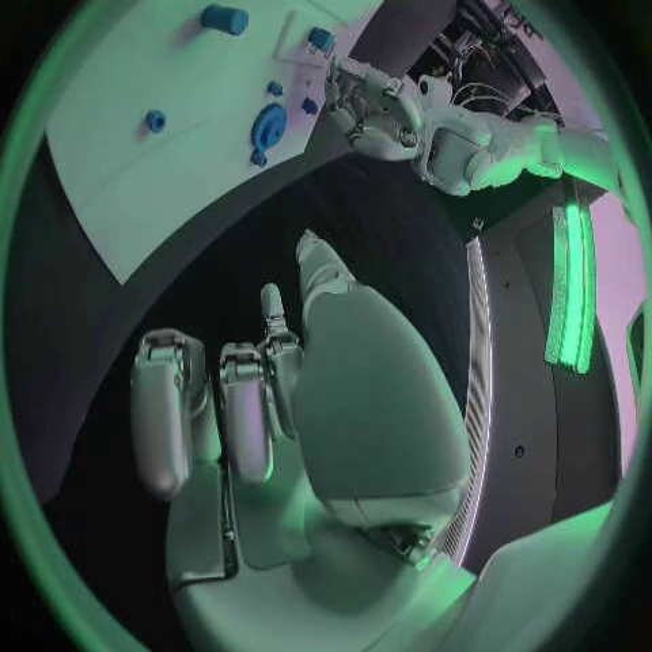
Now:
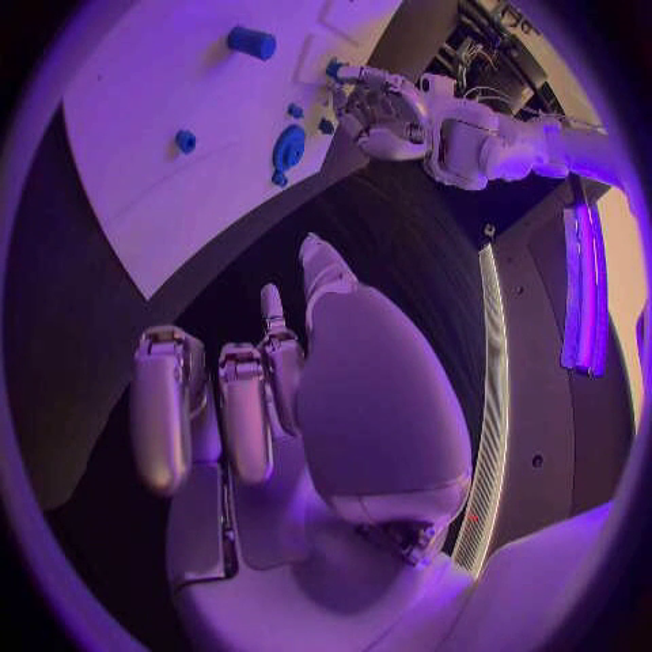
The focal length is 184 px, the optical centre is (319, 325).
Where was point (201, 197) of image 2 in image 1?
[175, 178]
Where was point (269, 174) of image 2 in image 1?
[248, 154]
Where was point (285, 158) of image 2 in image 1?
[265, 137]
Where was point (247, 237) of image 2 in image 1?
[226, 218]
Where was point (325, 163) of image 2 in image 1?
[308, 145]
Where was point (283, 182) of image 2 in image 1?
[262, 162]
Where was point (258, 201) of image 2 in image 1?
[236, 182]
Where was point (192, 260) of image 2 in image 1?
[168, 242]
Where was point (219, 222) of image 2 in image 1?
[194, 203]
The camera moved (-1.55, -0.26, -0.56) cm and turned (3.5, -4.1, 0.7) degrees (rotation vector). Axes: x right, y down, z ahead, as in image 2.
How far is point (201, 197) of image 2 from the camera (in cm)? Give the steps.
Same point in image 1: (175, 178)
Lens distortion: too large to triangulate
Depth ~ 15.4 cm
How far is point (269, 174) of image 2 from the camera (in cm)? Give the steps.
Same point in image 1: (248, 154)
Lens distortion: too large to triangulate
Depth ~ 23.5 cm
